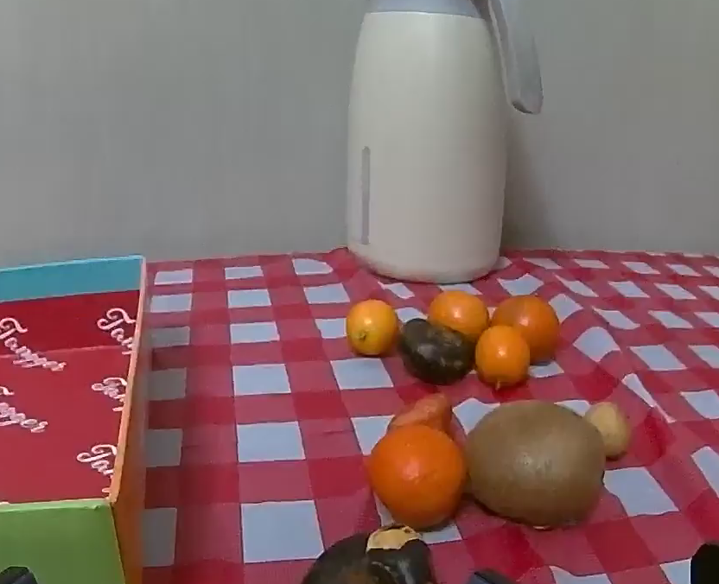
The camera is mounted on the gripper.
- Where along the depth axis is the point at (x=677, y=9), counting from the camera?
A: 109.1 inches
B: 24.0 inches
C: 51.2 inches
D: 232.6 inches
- B: 24.0 inches
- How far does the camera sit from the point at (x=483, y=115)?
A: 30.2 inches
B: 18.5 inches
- B: 18.5 inches
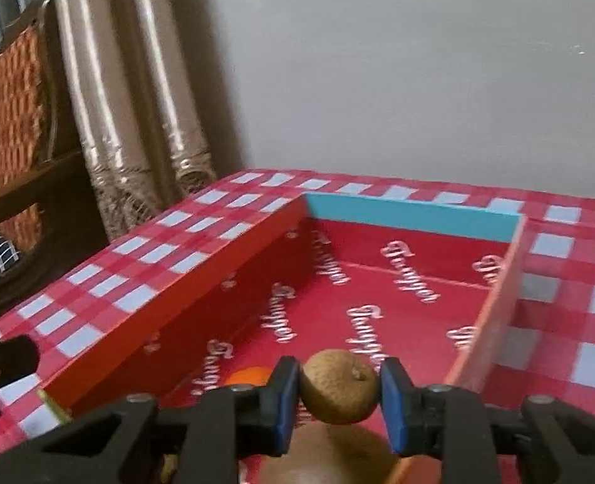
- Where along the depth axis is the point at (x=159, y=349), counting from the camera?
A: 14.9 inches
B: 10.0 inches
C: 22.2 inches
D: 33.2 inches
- B: 10.0 inches
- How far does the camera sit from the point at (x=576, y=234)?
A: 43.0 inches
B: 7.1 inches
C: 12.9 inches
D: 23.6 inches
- C: 12.9 inches
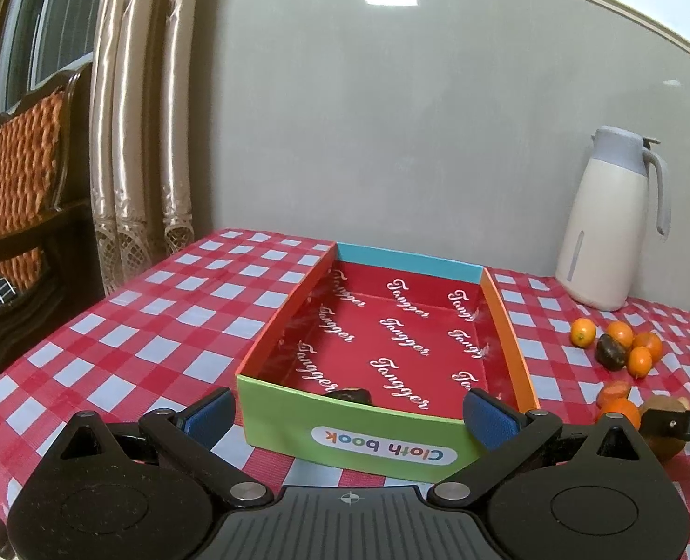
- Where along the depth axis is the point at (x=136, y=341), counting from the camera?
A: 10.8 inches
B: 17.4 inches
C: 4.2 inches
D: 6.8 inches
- A: 10.8 inches
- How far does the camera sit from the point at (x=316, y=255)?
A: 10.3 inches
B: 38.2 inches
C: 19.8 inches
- C: 19.8 inches
